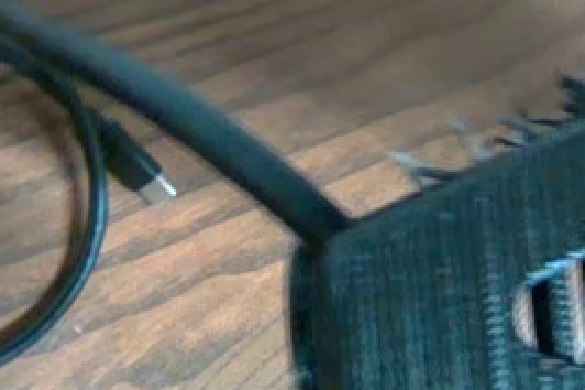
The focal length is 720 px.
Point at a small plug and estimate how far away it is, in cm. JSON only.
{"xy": [137, 170], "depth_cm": 19.4}
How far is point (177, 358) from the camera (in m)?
0.19
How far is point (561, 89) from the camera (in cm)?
36.3
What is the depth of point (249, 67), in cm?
22.8
